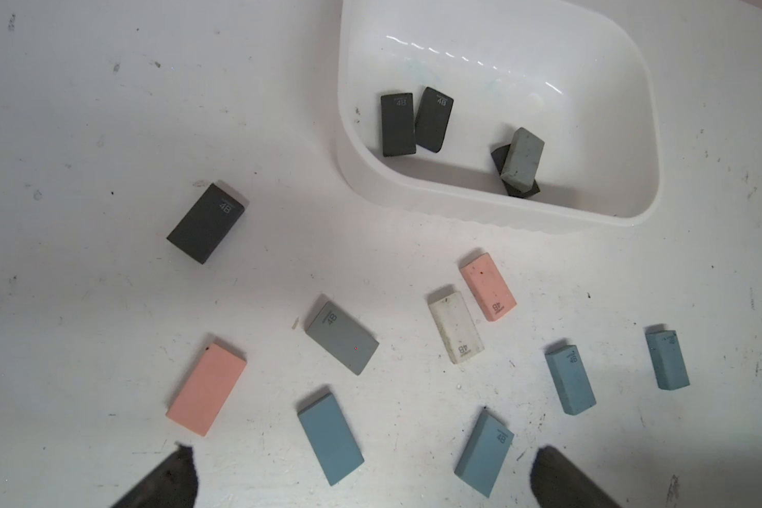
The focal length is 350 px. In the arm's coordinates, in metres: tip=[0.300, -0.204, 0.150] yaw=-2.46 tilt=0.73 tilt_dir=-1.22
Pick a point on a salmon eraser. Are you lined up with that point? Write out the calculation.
Salmon eraser: pixel (198, 404)
Where the gripper would land if lowered vertically: (299, 397)
Gap right in the picture ≈ -0.058 m
Gap up in the picture ≈ 0.000 m
Picture right, in the arm's axes = (cos(yaw), sin(yaw)) = (cos(-2.46), sin(-2.46)) = (-0.777, -0.630)
Picture up, in the arm's axes = (-sin(yaw), cos(yaw)) = (0.630, -0.777)
Move = gap right × picture right + gap up × picture up = -0.058 × (-0.777, -0.630) + 0.000 × (0.630, -0.777) = (0.045, 0.037) m
Target = tip + move = (0.300, -0.204) + (0.045, 0.037) = (0.345, -0.167) m
Distance to move = √(0.045² + 0.037²) = 0.058 m
Lined up (within 0.02 m)? 0.058 ≥ 0.02, so no
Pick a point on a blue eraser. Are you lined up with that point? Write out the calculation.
Blue eraser: pixel (569, 375)
Where the gripper would land if lowered vertically: (299, 397)
Gap right in the picture ≈ 0.206 m
Gap up in the picture ≈ 0.009 m
Picture right, in the arm's axes = (cos(yaw), sin(yaw)) = (cos(-2.46), sin(-2.46)) = (-0.777, -0.630)
Picture up, in the arm's axes = (-sin(yaw), cos(yaw)) = (0.630, -0.777)
Move = gap right × picture right + gap up × picture up = 0.206 × (-0.777, -0.630) + 0.009 × (0.630, -0.777) = (-0.154, -0.137) m
Target = tip + move = (0.300, -0.204) + (-0.154, -0.137) = (0.146, -0.341) m
Distance to move = √((-0.154)² + (-0.137)²) = 0.206 m
Lined up (within 0.02 m)? 0.206 ≥ 0.02, so no
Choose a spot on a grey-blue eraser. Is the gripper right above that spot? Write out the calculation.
Grey-blue eraser: pixel (480, 463)
Where the gripper would land if lowered vertically: (299, 397)
Gap right in the picture ≈ 0.123 m
Gap up in the picture ≈ -0.043 m
Picture right, in the arm's axes = (cos(yaw), sin(yaw)) = (cos(-2.46), sin(-2.46)) = (-0.777, -0.630)
Picture up, in the arm's axes = (-sin(yaw), cos(yaw)) = (0.630, -0.777)
Move = gap right × picture right + gap up × picture up = 0.123 × (-0.777, -0.630) + (-0.043) × (0.630, -0.777) = (-0.123, -0.044) m
Target = tip + move = (0.300, -0.204) + (-0.123, -0.044) = (0.177, -0.248) m
Distance to move = √((-0.123)² + (-0.044)²) = 0.131 m
Lined up (within 0.02 m)? 0.131 ≥ 0.02, so no
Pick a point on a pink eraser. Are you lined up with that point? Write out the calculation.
Pink eraser: pixel (483, 279)
Where the gripper would land if lowered vertically: (299, 397)
Gap right in the picture ≈ 0.135 m
Gap up in the picture ≈ 0.077 m
Picture right, in the arm's axes = (cos(yaw), sin(yaw)) = (cos(-2.46), sin(-2.46)) = (-0.777, -0.630)
Picture up, in the arm's axes = (-sin(yaw), cos(yaw)) = (0.630, -0.777)
Move = gap right × picture right + gap up × picture up = 0.135 × (-0.777, -0.630) + 0.077 × (0.630, -0.777) = (-0.056, -0.145) m
Target = tip + move = (0.300, -0.204) + (-0.056, -0.145) = (0.244, -0.349) m
Distance to move = √((-0.056)² + (-0.145)²) = 0.155 m
Lined up (within 0.02 m)? 0.155 ≥ 0.02, so no
